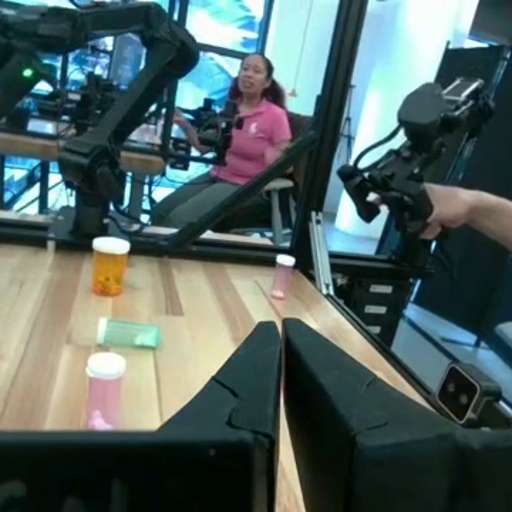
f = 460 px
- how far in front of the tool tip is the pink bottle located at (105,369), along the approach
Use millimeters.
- 187 mm.
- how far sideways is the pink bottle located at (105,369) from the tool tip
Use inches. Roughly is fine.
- Left by 4 in.
